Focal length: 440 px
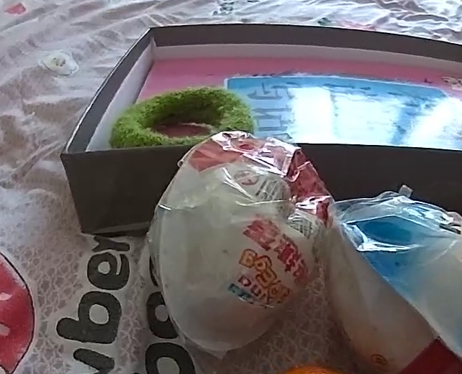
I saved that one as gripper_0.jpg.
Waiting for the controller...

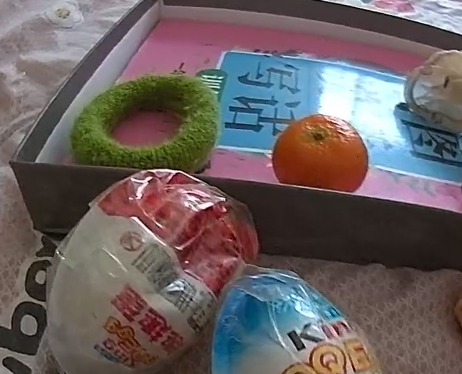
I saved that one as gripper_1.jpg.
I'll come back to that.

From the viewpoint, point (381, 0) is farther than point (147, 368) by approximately 32.1 cm.
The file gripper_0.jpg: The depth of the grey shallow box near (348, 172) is 17.0 cm.
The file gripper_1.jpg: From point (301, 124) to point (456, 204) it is 9.1 cm.
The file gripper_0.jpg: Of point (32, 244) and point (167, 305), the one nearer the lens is point (167, 305).
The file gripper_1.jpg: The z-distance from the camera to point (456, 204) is 20.4 cm.
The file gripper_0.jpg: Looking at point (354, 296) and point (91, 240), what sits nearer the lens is point (354, 296).
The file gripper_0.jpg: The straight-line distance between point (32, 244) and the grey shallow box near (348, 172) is 12.9 cm.
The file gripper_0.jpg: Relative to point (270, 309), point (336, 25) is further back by 38.3 cm.
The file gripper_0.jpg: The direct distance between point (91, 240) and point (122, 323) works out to 4.7 cm.
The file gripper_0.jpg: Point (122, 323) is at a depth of 14.0 cm.
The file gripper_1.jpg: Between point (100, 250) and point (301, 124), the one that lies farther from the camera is point (301, 124).
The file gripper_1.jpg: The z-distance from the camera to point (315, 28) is 33.6 cm.
